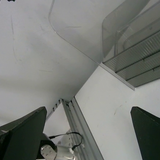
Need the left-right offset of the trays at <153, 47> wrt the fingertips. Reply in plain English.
Lining my fingers up with the trays at <153, 47> takes a sideways move of 13.9 cm to the right.
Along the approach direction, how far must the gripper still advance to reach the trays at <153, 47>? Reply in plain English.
The gripper's remaining advance to be level with the trays at <153, 47> is 18.2 cm.
